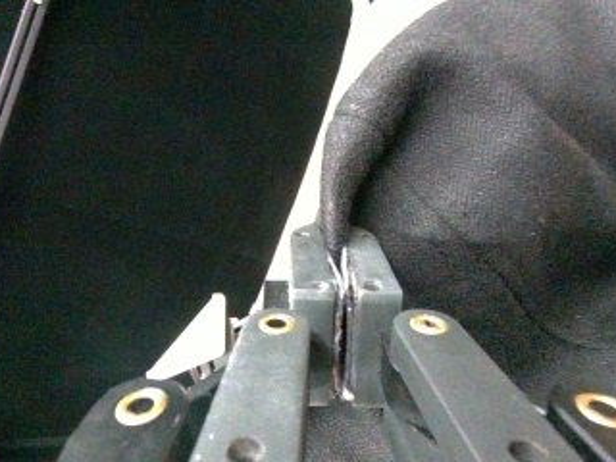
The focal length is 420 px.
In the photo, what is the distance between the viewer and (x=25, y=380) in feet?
3.52

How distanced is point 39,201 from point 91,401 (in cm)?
61.3

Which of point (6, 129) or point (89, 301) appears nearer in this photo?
point (6, 129)

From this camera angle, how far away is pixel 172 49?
3.324 ft

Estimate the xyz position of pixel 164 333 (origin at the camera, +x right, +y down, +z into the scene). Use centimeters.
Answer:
(-42.7, 30.6, 122.8)

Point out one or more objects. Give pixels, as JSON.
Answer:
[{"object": "fabric", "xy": [538, 174]}]

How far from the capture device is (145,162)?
3.450 ft

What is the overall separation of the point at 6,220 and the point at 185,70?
0.55m

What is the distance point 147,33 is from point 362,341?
3.574 ft

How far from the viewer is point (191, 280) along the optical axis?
121.8cm

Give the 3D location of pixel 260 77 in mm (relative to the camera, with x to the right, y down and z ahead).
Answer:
(-131, -423, 1150)

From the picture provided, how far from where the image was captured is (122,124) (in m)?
1.00

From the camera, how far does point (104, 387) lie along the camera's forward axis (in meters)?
1.19

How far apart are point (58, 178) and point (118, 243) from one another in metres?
0.22

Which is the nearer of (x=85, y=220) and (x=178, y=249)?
(x=85, y=220)

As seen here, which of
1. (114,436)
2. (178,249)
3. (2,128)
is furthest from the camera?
(178,249)

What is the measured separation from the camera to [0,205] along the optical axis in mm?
911

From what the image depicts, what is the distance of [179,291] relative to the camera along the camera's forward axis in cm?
121.1
